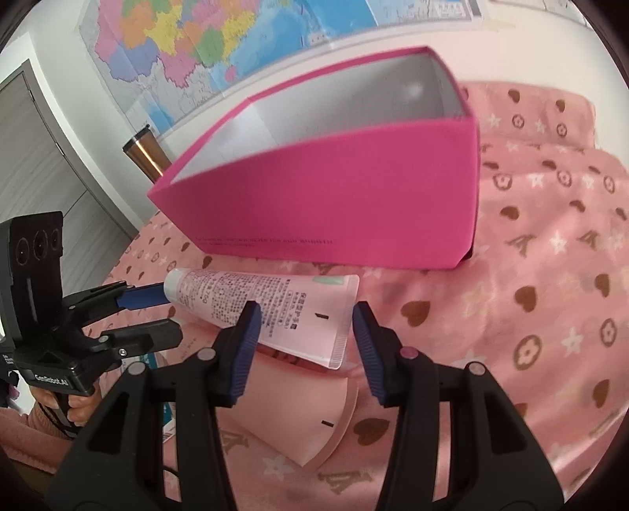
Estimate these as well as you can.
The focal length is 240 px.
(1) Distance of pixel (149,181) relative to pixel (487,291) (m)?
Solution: 1.120
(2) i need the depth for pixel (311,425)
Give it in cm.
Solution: 10.7
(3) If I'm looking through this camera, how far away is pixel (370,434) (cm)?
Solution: 9.6
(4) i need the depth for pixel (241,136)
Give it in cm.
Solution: 33.6
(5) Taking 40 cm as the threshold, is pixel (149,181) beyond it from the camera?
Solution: Yes
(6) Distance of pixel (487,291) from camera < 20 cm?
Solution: Yes
